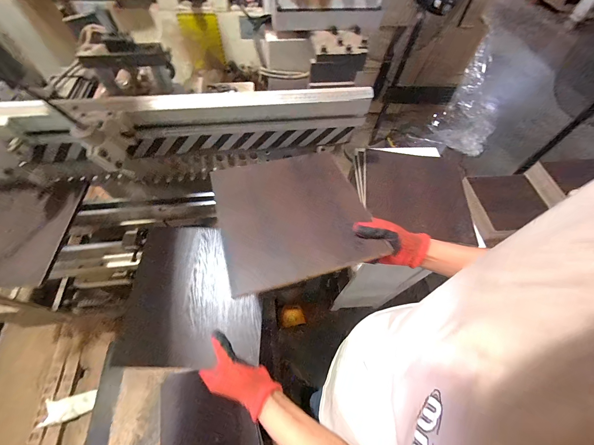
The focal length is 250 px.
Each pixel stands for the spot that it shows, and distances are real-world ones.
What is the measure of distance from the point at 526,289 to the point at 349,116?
46.9 centimetres

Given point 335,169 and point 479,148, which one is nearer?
point 335,169

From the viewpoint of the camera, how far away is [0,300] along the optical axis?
734 mm

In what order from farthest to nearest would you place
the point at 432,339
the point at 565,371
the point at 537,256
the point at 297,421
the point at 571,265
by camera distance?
1. the point at 297,421
2. the point at 432,339
3. the point at 537,256
4. the point at 571,265
5. the point at 565,371

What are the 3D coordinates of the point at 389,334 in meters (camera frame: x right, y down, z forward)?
(0.152, 0.185, 0.410)

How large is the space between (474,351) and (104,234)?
924 millimetres

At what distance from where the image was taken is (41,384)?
1.10 meters

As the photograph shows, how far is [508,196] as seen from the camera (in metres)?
1.00

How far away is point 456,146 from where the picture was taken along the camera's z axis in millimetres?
2139

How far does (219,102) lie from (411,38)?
5.716 feet

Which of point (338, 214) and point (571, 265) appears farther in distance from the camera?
point (338, 214)

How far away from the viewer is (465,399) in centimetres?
20.8

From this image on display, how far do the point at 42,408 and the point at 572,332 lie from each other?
5.439 ft

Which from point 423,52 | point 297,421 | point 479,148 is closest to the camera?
point 297,421

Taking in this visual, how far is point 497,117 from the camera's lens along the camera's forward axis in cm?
217.5

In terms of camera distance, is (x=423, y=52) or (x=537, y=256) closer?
(x=537, y=256)

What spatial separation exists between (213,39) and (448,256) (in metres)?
1.68

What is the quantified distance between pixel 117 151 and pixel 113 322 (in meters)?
1.07

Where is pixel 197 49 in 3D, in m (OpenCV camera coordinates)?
(-0.599, -1.040, 1.498)

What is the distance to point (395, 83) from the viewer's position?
2205mm

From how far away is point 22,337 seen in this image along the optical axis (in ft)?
3.83

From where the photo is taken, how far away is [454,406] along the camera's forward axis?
0.21m

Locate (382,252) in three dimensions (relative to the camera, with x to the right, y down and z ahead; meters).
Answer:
(0.144, 0.051, 0.419)
